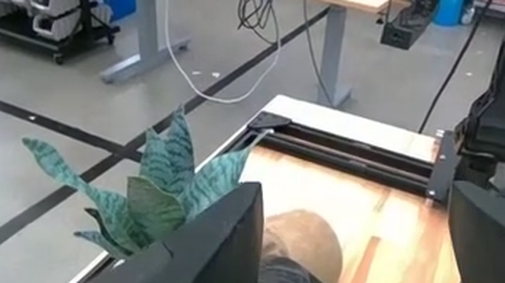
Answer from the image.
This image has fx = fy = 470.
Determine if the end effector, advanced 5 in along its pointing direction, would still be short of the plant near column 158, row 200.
yes

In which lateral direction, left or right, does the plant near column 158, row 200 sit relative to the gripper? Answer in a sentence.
The plant near column 158, row 200 is positioned to the gripper's left.

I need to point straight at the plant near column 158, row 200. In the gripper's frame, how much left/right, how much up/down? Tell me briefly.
Move the gripper 5.3 in left and 5.1 in down.

